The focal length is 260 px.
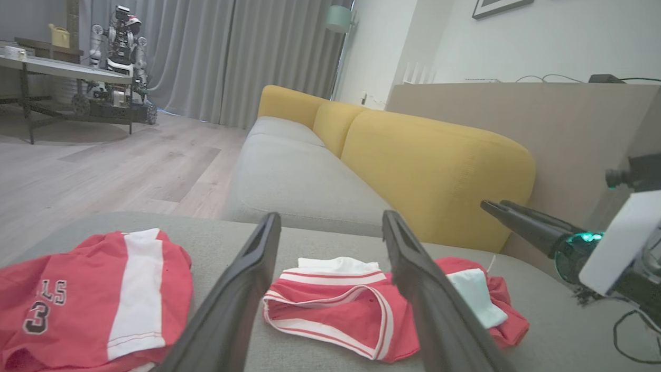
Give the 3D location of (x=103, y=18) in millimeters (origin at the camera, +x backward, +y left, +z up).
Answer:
(-2873, 2612, 1932)

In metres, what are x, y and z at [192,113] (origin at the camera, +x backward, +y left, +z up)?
(-3.437, 1.840, 0.961)

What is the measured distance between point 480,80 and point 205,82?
3.197 m

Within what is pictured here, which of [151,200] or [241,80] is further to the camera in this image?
[241,80]

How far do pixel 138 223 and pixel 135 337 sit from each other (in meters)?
0.277

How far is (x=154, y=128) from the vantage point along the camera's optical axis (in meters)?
2.449

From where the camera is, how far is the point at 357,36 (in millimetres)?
3005

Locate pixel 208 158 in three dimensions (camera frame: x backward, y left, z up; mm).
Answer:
(-2015, 948, 216)

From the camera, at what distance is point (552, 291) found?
1.778ft

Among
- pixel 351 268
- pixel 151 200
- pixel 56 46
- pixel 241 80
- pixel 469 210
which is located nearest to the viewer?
pixel 351 268

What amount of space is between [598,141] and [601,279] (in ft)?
2.464

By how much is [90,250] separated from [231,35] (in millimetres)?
3697

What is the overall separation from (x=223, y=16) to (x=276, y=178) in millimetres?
3331

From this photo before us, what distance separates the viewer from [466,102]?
1188 mm

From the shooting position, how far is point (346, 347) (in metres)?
0.268

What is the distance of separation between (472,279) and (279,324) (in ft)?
0.809

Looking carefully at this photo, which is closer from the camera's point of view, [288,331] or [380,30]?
[288,331]

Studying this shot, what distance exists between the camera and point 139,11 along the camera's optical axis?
2.988 metres

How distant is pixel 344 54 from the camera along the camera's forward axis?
346.8 centimetres

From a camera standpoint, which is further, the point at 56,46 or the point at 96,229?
the point at 56,46

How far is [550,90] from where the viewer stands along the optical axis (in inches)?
32.16

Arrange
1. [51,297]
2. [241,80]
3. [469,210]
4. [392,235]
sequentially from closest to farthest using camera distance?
1. [392,235]
2. [51,297]
3. [469,210]
4. [241,80]

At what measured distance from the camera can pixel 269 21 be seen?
331.8 centimetres
